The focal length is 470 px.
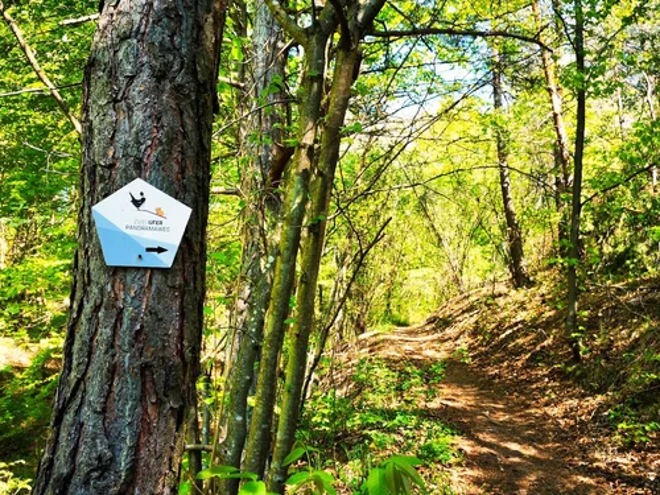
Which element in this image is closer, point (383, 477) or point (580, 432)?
point (383, 477)

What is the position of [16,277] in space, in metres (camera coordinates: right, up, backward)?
(-4.44, -0.43, -6.72)

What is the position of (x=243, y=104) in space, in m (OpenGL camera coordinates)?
(-0.56, 0.92, -3.07)

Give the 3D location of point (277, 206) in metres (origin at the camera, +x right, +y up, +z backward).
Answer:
(-0.35, 0.27, -3.18)

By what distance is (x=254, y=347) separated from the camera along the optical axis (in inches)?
99.9

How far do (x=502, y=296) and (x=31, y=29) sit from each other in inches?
433

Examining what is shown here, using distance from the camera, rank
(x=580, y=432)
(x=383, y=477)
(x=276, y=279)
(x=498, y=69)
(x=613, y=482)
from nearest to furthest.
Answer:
(x=383, y=477) < (x=276, y=279) < (x=498, y=69) < (x=613, y=482) < (x=580, y=432)

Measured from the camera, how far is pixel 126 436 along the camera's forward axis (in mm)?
1043

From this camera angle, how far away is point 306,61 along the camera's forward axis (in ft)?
6.99

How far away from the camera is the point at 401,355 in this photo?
10566 millimetres

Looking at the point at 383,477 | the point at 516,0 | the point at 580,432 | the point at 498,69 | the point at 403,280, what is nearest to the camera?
the point at 383,477

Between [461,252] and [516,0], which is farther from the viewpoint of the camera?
[461,252]

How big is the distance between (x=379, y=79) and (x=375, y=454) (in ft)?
13.5

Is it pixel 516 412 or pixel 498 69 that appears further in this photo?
pixel 516 412

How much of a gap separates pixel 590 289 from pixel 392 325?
346 inches

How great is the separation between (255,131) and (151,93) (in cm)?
148

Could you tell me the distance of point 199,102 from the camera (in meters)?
1.22

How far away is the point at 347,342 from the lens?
8288 millimetres

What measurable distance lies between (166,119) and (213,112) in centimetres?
17

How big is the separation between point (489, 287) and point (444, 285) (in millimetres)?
3527

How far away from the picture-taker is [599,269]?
8.70m

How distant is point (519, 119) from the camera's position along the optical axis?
9.09m

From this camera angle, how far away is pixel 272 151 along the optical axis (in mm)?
3378
